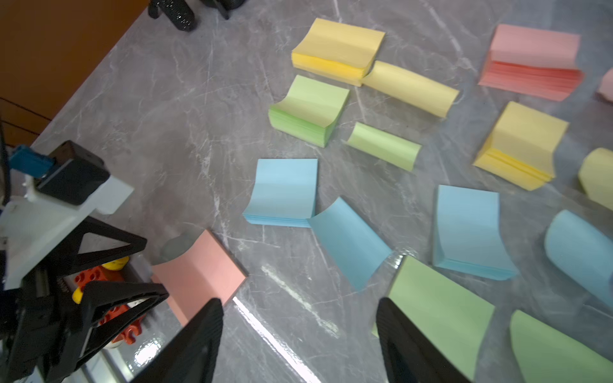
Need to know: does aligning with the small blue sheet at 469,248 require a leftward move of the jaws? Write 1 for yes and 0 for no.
0
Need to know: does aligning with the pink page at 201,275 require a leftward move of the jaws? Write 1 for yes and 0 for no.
1
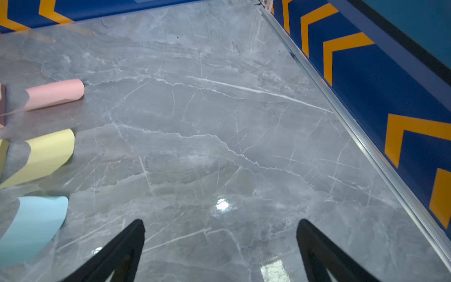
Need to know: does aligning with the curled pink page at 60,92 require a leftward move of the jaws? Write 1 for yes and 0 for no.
1
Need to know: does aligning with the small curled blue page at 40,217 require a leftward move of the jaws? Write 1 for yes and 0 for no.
1
